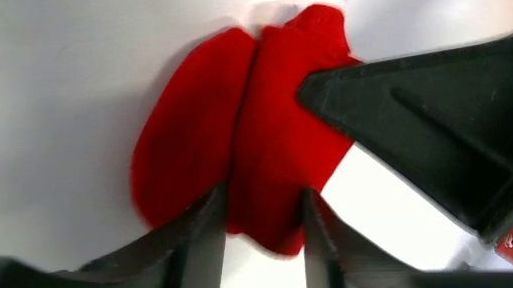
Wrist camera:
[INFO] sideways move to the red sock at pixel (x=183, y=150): Left by 2.8 cm.
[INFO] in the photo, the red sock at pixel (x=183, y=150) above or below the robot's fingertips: Above.
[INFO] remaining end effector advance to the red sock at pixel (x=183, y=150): 0.5 cm.
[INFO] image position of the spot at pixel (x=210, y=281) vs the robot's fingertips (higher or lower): Lower.
